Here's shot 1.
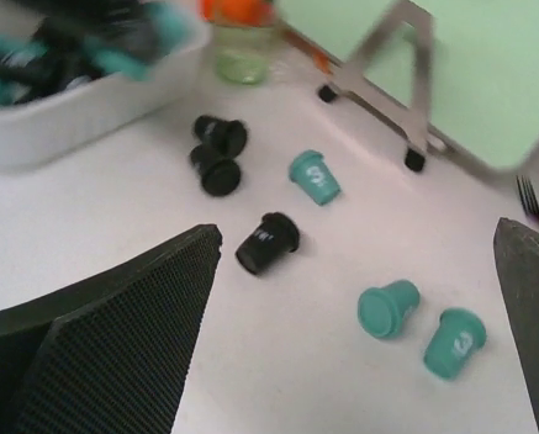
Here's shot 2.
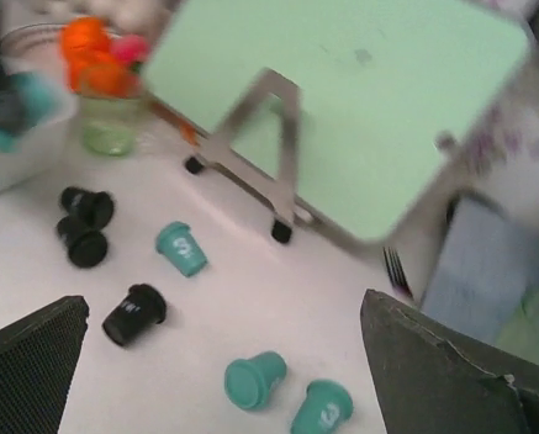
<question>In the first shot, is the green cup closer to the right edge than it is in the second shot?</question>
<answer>yes</answer>
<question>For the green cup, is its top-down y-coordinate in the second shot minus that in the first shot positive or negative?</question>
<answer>positive</answer>
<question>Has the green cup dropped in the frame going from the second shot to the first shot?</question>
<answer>no</answer>
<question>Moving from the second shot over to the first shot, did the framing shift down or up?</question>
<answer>down</answer>
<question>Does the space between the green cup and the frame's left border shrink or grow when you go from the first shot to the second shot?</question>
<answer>shrink</answer>
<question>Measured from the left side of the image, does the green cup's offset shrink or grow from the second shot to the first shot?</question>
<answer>grow</answer>
